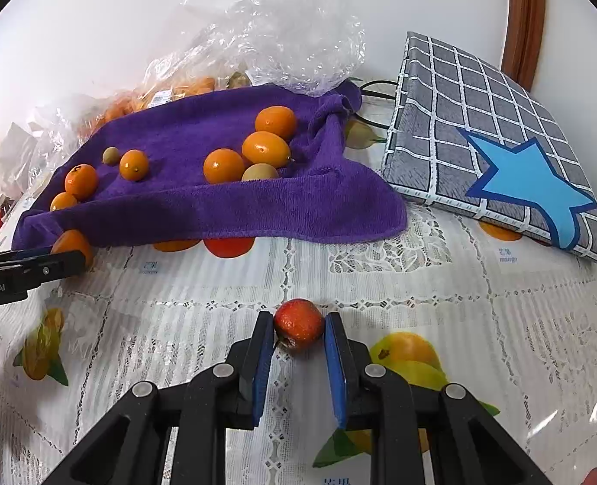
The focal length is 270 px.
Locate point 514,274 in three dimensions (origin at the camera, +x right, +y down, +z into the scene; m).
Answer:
(0.142, 0.020, 0.132)

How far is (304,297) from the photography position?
0.141 m

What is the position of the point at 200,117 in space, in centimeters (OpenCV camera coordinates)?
(-12.5, -16.1, 29.8)

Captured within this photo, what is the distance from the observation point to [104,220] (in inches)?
6.44

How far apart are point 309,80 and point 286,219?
191 millimetres

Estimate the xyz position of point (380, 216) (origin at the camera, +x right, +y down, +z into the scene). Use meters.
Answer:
(0.049, -0.016, 0.155)

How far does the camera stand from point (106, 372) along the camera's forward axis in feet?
0.372

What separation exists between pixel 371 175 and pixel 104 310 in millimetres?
196

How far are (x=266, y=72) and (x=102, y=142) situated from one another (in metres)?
0.251

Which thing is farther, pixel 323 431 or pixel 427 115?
pixel 427 115

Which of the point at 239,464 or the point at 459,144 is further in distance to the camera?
the point at 459,144

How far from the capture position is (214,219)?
16.3 centimetres

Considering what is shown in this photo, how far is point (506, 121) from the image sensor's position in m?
0.210

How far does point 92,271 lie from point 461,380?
10.23 inches

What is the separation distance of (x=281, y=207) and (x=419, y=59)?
0.901 ft

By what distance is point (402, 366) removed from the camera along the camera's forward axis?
4.41 inches

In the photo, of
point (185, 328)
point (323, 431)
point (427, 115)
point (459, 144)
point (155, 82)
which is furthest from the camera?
point (155, 82)

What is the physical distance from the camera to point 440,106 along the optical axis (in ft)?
0.744

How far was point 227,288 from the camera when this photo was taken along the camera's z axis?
0.486ft

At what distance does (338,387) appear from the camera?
74mm

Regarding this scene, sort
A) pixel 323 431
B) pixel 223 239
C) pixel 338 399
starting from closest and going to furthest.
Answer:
pixel 338 399, pixel 323 431, pixel 223 239

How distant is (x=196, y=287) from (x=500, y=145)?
0.964 ft

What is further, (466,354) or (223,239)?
(223,239)
